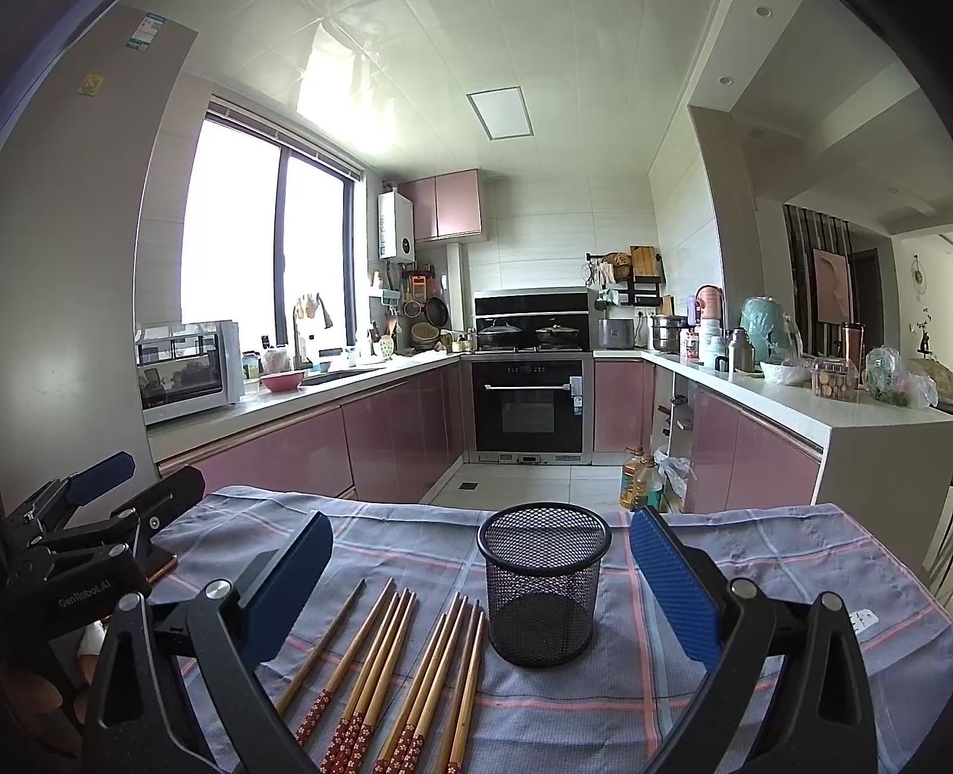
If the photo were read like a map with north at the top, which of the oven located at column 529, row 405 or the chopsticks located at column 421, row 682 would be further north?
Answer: the oven
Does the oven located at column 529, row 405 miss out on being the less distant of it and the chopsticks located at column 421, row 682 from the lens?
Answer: yes
